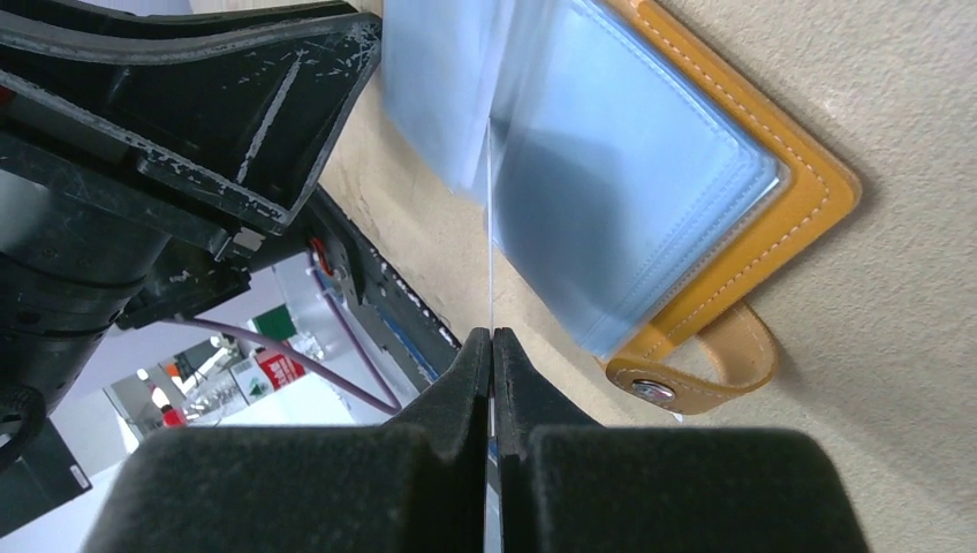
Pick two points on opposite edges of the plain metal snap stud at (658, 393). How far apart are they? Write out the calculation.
True span ≈ 1.1 cm
Edge pixels: (631, 384), (674, 398)
Span in the image = sqrt((674 - 631)^2 + (398 - 384)^2) = 45 px
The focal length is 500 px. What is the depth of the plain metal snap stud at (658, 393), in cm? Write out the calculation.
Distance = focal length * true span / span in the image = 500 * 1.1 / 45 = 12.2 cm
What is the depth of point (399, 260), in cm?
31.9
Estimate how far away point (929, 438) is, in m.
0.100
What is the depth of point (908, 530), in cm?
11.3
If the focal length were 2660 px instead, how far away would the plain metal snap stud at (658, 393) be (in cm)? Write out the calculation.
Distance = focal length * true span / span in the image = 2660 * 1.1 / 45 = 65.0 cm
